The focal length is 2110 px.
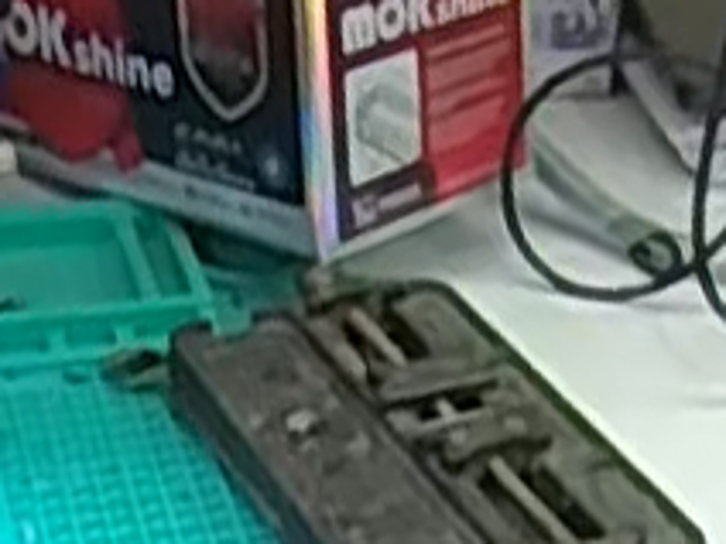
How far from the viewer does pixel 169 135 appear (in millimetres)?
645

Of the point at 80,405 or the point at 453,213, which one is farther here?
the point at 453,213

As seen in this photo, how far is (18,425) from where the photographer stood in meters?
0.577

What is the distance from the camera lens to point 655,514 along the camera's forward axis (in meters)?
0.524

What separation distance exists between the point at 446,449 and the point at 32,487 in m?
0.106

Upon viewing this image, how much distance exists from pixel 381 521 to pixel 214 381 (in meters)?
0.072

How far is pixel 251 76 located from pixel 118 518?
5.54 inches

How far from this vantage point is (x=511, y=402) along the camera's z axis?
56.1 centimetres

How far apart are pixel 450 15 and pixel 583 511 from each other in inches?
6.90

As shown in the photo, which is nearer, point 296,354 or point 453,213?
point 296,354

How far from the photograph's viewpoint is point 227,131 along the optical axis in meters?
0.627

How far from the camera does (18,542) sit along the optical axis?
0.529 m

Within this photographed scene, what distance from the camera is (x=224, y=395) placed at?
567 millimetres

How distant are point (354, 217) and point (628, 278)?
10.5 cm

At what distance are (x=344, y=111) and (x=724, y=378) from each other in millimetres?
142

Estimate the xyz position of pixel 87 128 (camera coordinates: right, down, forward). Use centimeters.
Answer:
(-8.6, -4.5, 67.4)

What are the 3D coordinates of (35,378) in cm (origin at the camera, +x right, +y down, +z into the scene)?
(-8.9, 2.9, 59.5)

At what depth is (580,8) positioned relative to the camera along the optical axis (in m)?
0.784

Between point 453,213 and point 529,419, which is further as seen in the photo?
point 453,213

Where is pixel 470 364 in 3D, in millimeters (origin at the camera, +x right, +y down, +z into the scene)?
(29, 25, 576)

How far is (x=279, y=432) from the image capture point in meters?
0.552
